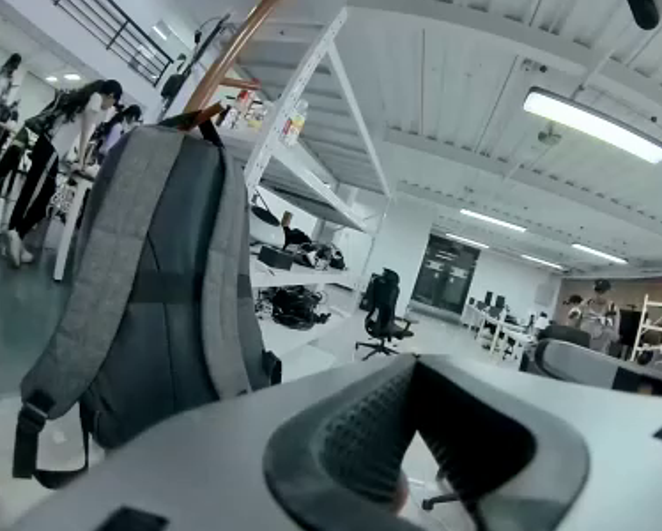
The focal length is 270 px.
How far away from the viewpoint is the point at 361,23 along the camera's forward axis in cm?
165.4

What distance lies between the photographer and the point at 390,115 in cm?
296.7

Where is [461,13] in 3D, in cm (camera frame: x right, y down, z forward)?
(70.2, -159.8, 110.4)

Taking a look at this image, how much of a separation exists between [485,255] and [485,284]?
0.585 meters

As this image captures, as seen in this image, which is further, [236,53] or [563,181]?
[563,181]

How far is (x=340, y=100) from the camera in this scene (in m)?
1.139

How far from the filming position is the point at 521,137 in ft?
7.018

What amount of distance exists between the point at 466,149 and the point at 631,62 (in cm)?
225.9

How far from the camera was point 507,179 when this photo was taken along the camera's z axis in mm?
2788

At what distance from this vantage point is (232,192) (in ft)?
1.432

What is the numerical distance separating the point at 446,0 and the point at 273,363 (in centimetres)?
213.1

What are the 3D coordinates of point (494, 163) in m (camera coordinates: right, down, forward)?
(2.051, -1.311, 2.817)

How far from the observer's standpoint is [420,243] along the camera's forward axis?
4756 mm

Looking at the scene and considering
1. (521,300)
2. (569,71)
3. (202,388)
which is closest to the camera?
(202,388)

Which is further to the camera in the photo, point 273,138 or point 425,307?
point 425,307

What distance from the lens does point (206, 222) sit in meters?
0.405

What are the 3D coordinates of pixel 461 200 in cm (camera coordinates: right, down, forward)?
(221.6, -111.6, 414.4)

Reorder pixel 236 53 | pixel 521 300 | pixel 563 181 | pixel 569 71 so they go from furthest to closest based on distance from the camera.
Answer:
pixel 521 300 > pixel 563 181 > pixel 569 71 > pixel 236 53

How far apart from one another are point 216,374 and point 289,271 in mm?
894

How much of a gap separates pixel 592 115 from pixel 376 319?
3.107 metres

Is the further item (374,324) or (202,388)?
(374,324)

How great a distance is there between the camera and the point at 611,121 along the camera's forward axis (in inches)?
37.55

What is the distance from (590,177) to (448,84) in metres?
2.182
